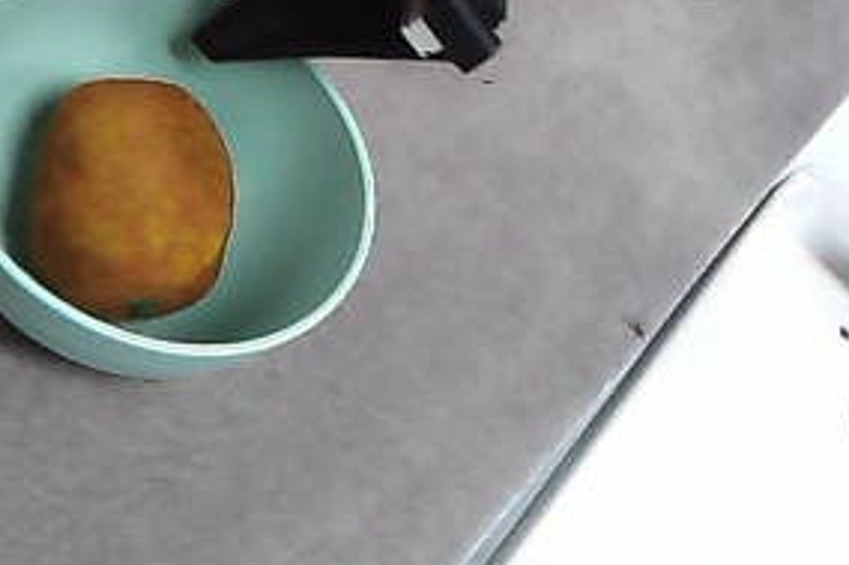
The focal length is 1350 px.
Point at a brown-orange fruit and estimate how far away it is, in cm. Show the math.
Location: (133, 204)
Opposite edges: (31, 198), (231, 198)
Span in pixels = 231 - 31 = 200 px
Actual span ≈ 5.4 cm
Depth = focal length × actual span / span in pixels = 1350 × 5.4 / 200 = 36.5 cm
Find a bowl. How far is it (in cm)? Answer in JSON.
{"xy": [67, 25], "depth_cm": 37.9}
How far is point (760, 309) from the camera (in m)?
0.51
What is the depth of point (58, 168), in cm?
35.9
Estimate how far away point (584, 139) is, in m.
0.52
